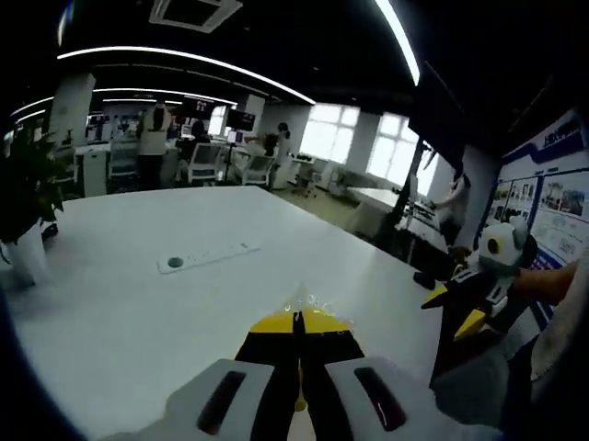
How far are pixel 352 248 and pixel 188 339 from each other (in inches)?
24.78

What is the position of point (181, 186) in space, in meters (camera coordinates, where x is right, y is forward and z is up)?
(-1.801, 2.598, 0.539)

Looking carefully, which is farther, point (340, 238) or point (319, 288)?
point (340, 238)

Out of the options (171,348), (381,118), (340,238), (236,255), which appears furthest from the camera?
(381,118)

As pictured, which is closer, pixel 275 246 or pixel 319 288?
pixel 319 288

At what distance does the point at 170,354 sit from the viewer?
199mm

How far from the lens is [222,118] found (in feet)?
19.575

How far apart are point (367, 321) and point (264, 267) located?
0.948 feet

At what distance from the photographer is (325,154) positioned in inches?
210.30

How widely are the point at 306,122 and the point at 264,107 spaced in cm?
219.3

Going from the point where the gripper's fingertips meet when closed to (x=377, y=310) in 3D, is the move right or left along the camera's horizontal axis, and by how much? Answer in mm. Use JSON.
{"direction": "right", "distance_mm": 202}

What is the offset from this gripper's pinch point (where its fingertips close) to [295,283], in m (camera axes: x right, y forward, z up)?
(-0.003, 0.338, -0.103)

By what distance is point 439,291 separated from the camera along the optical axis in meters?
0.220

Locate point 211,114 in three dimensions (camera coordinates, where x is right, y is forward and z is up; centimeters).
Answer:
(-151.6, 278.5, 185.7)

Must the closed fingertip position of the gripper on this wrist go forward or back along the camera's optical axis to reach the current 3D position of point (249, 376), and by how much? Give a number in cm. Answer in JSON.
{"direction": "back", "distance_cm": 7.8}

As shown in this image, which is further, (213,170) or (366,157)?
(366,157)

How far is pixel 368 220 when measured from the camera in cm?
279.5

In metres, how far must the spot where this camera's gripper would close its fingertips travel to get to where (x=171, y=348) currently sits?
0.264

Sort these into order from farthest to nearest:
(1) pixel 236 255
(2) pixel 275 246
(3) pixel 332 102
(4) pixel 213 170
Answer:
(3) pixel 332 102
(4) pixel 213 170
(2) pixel 275 246
(1) pixel 236 255

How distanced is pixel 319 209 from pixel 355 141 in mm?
2411

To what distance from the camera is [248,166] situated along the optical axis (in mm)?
2813

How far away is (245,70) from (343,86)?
2.335 metres

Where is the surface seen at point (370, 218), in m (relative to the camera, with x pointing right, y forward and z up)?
(1.067, 2.750, 0.040)

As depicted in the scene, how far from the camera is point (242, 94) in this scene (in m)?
5.681

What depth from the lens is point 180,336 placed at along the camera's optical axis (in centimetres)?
23.8

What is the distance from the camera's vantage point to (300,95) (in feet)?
15.252

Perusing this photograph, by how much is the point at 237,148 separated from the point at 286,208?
318.5 cm
